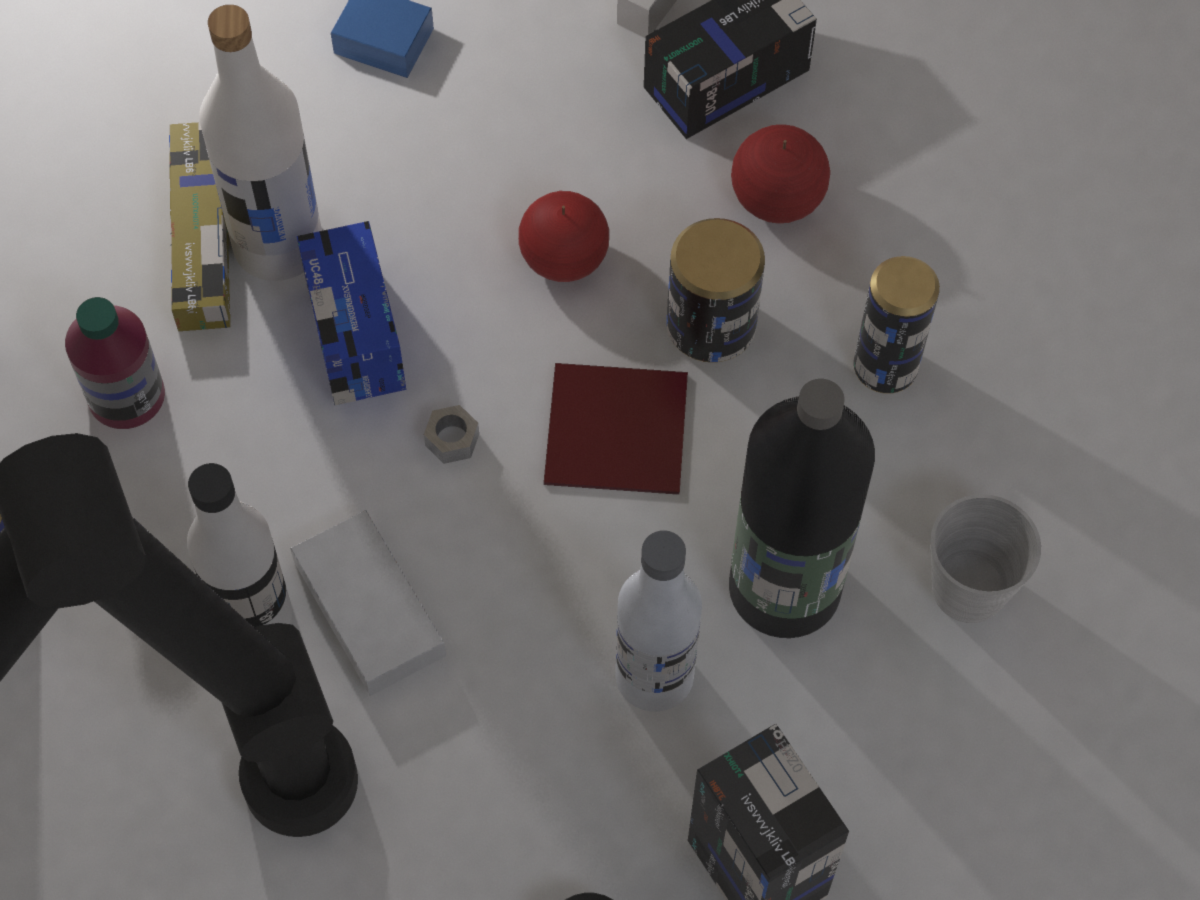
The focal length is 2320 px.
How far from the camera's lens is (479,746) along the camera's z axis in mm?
1742

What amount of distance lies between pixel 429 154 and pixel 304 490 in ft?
1.08

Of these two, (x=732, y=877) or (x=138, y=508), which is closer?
(x=732, y=877)

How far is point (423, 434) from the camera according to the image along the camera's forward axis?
1860 millimetres

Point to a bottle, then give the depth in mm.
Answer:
(658, 627), 1620 mm

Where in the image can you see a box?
(352, 313)

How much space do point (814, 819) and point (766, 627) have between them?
25.0 centimetres

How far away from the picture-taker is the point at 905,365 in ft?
6.02

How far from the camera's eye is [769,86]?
6.564 feet

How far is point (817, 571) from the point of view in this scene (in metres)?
1.67

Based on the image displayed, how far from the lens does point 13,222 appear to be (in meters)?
1.95

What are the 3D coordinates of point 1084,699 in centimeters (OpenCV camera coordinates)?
(36.8, 19.0, 176.2)

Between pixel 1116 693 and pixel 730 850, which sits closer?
pixel 730 850

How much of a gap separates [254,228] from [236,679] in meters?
0.51

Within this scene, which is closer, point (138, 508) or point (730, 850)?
point (730, 850)

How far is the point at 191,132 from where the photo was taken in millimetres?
1946

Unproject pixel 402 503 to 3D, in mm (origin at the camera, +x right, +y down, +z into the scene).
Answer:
(-156, 42, 1832)

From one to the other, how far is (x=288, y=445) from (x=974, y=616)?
0.56 m

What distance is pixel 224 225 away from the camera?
6.296ft
